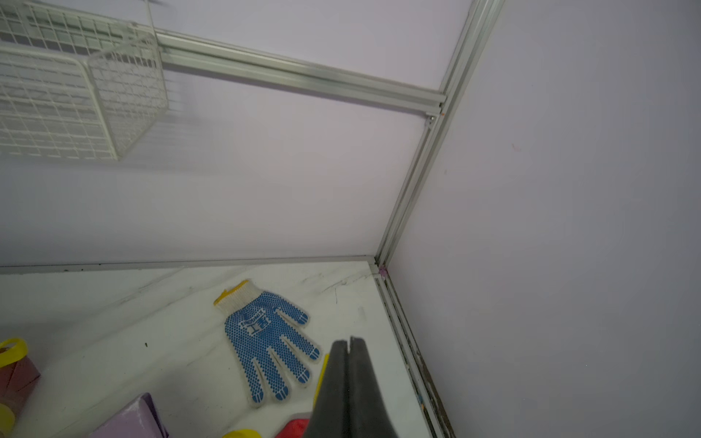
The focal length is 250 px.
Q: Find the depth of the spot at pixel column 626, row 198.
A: The camera is 240 millimetres from the spot at pixel column 626, row 198.
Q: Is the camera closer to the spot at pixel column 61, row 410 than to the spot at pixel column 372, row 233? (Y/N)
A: Y
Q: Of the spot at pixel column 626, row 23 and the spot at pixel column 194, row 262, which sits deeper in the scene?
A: The spot at pixel column 194, row 262 is the farther one.
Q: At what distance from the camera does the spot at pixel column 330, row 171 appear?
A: About 503 millimetres.
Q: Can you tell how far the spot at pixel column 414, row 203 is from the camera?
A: It's about 566 millimetres away.
